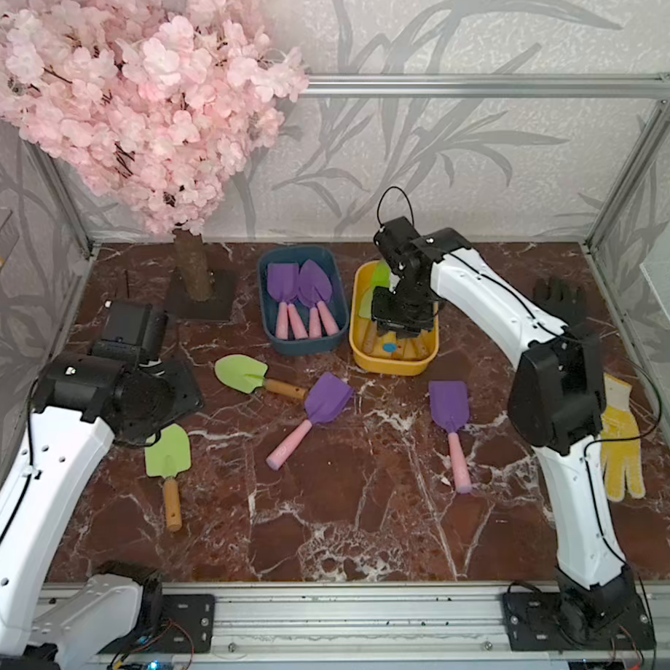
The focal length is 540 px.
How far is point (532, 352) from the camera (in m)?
0.57
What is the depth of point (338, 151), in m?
1.10
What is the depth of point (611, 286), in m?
1.21
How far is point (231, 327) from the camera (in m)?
1.08
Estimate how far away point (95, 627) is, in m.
0.55
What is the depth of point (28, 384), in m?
1.05
